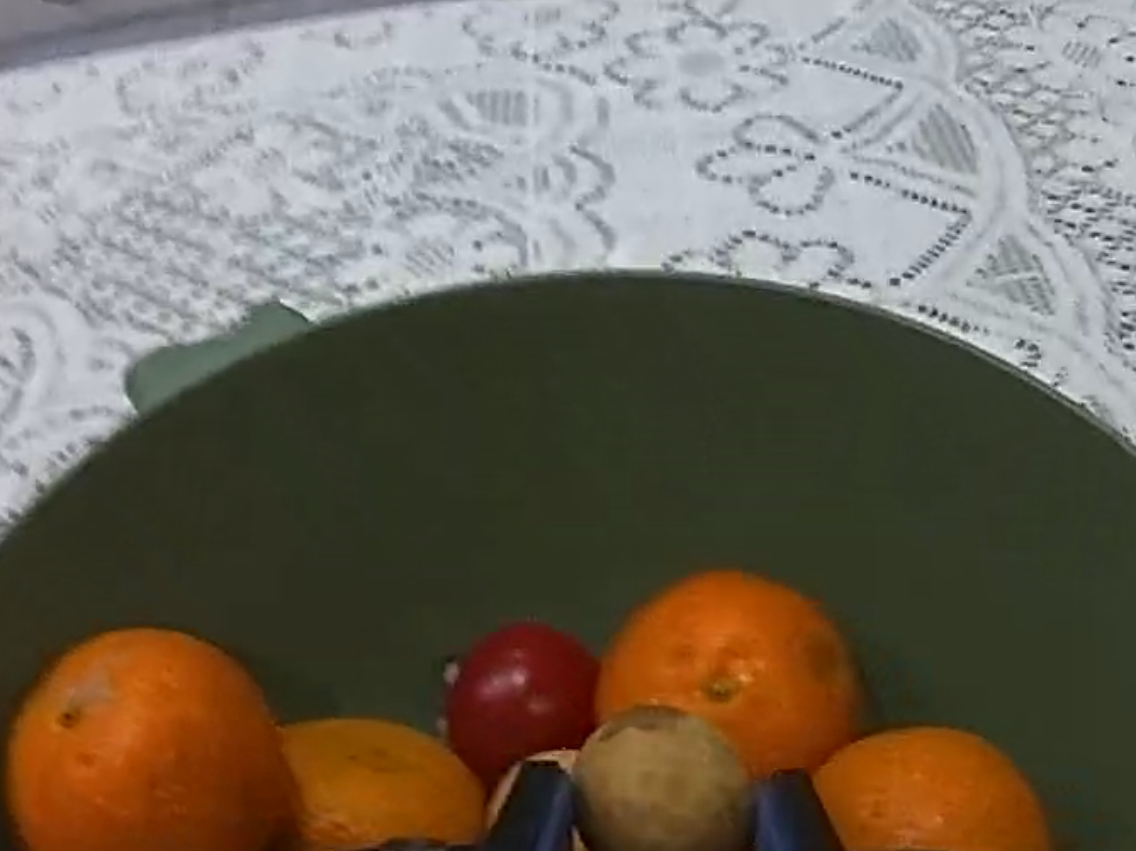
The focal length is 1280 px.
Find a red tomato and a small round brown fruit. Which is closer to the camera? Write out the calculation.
Red tomato: at (513, 700), depth: about 22.1 cm
Small round brown fruit: at (664, 792), depth: about 14.4 cm
Depths: 14.4 < 22.1
Closer to the camera: small round brown fruit
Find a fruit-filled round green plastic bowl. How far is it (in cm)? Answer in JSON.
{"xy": [381, 484], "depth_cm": 21.9}
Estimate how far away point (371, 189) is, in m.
0.387
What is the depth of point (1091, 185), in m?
0.375
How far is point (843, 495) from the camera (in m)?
0.215
